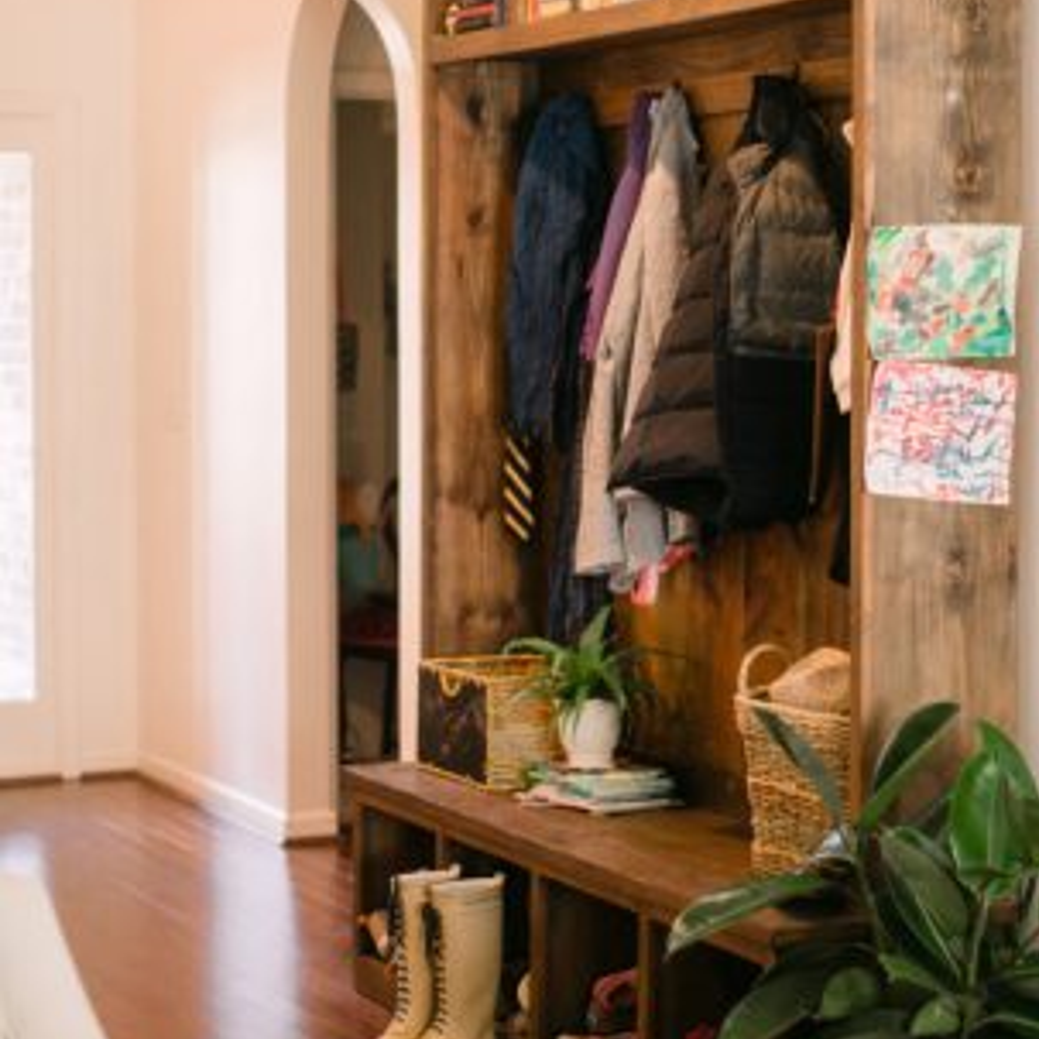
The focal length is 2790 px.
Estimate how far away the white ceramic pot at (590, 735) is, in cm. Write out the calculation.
Endpoints: (590, 698), (590, 772)
True span ≈ 14.4 cm
Span in pixels = 772 − 698 = 74 px
Depth = focal length × true span ÷ span in pixels = 2790 × 14.4 ÷ 74 = 542.9 cm
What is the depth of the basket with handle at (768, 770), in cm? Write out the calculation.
Endpoints: (773, 644), (779, 872)
True span ≈ 37.7 cm
Span in pixels = √((779 − 773)² + (872 − 644)²) = 228 px
Depth = focal length × true span ÷ span in pixels = 2790 × 37.7 ÷ 228 = 461.3 cm
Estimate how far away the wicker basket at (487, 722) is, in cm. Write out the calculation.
Endpoints: (418, 723), (555, 723)
True span ≈ 27.6 cm
Span in pixels = 555 − 418 = 137 px
Depth = focal length × true span ÷ span in pixels = 2790 × 27.6 ÷ 137 = 562.1 cm
